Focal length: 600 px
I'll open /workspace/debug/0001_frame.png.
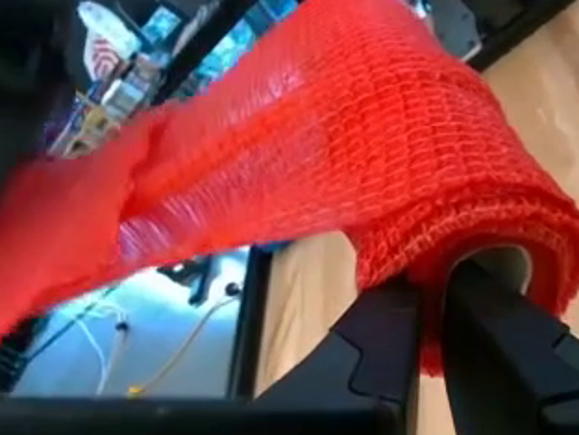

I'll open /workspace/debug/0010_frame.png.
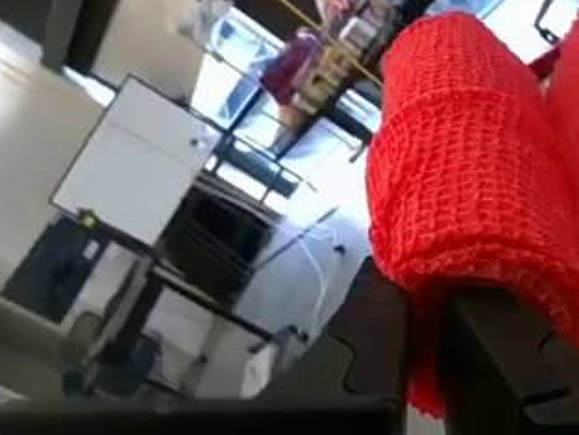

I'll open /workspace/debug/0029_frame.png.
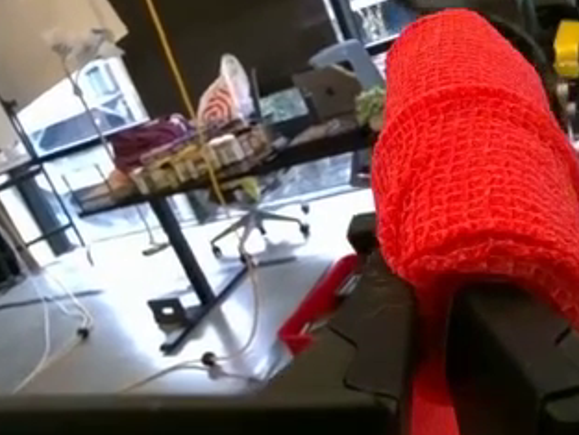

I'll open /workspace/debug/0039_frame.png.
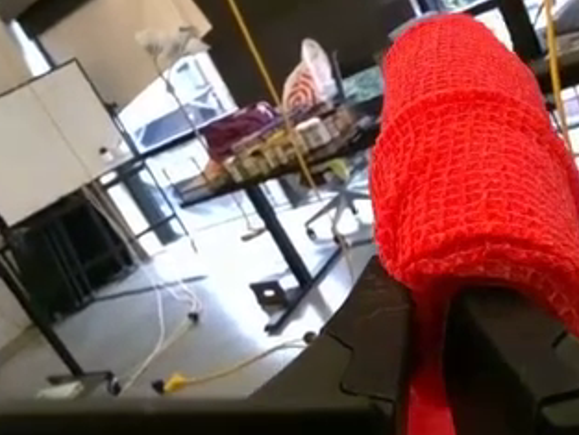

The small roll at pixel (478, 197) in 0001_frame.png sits 9.1 cm from the camera.
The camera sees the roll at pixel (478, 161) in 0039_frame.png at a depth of 10.0 cm.
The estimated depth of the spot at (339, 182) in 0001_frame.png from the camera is 11.0 cm.
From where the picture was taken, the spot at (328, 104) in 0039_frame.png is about 268.5 cm away.
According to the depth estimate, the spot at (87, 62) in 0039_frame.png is 443.8 cm from the camera.
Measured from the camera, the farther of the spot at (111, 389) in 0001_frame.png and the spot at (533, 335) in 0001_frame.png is the spot at (111, 389) in 0001_frame.png.
